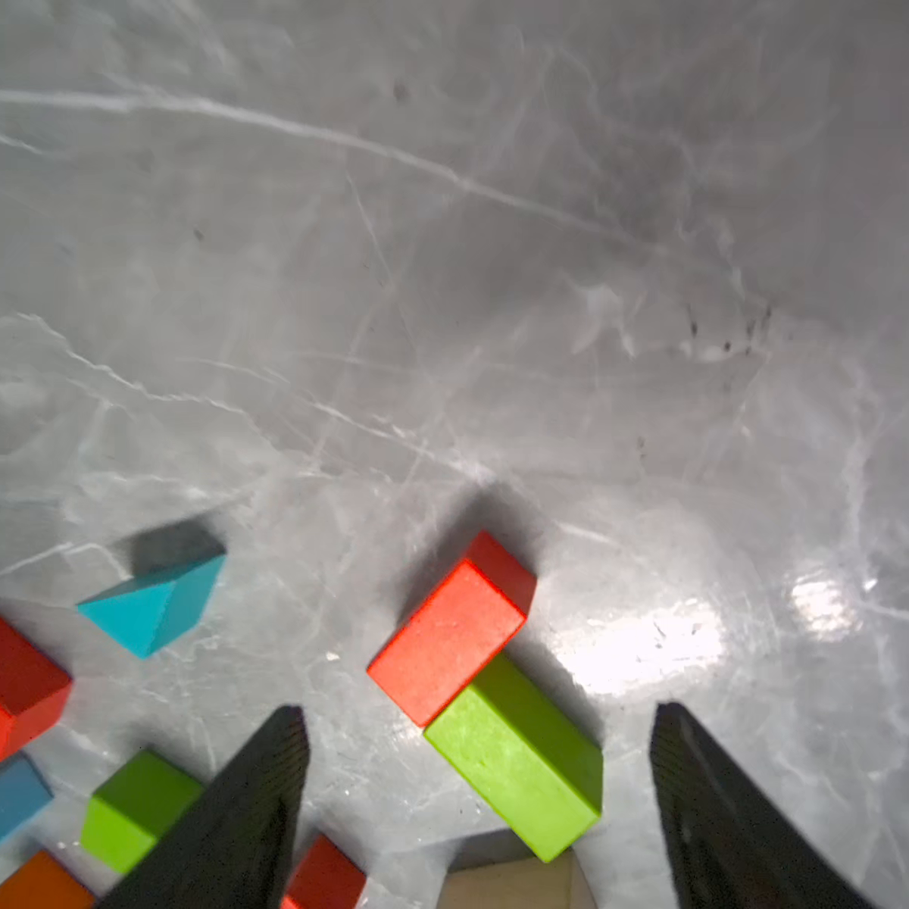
How long is a straight line from the fingertips to the green brick at <514, 756>? (in mm) Roughly is fine. Just the number.
=> 103
